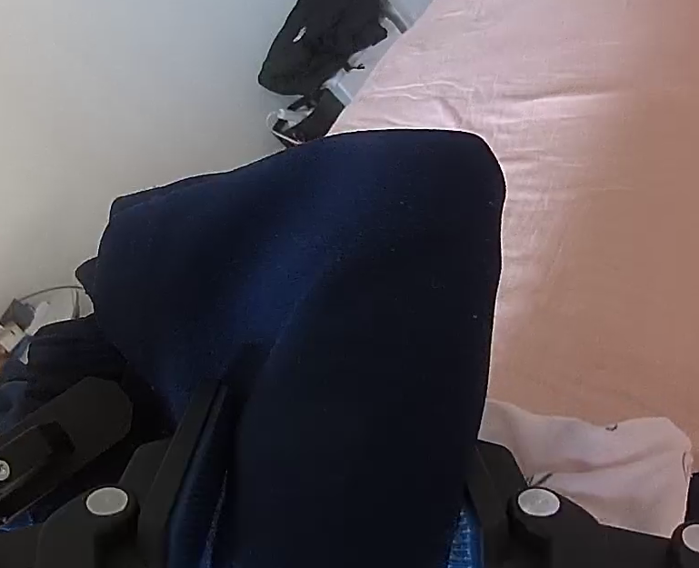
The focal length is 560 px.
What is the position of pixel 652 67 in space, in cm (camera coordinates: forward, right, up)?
(45.0, 29.3, 20.2)

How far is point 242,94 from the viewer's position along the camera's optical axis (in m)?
1.908

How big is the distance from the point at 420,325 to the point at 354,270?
0.59 inches

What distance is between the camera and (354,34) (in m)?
1.864

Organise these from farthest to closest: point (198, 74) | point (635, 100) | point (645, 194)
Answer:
point (198, 74), point (635, 100), point (645, 194)

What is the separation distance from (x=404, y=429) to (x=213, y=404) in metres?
0.037

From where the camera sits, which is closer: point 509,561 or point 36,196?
point 509,561

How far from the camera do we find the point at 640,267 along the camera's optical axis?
0.348 metres

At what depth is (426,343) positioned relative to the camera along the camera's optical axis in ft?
0.310

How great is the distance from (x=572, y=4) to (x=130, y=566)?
74.6 cm

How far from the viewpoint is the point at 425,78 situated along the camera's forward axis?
73.8 centimetres

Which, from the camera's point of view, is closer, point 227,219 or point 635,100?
point 227,219

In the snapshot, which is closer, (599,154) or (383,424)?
(383,424)

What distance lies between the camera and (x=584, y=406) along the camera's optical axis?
315 mm

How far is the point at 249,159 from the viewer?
6.459 feet

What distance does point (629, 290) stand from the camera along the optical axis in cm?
34.3

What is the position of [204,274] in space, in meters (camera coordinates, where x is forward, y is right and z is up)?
(0.126, -0.033, 0.002)

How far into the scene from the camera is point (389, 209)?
0.103 m

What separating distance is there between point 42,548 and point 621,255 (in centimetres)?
38.7

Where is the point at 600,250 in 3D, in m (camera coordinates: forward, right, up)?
(0.379, 0.184, 0.022)

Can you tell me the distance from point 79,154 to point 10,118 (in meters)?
0.266

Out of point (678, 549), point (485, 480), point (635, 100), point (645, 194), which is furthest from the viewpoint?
point (635, 100)

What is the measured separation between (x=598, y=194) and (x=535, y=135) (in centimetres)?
12.1
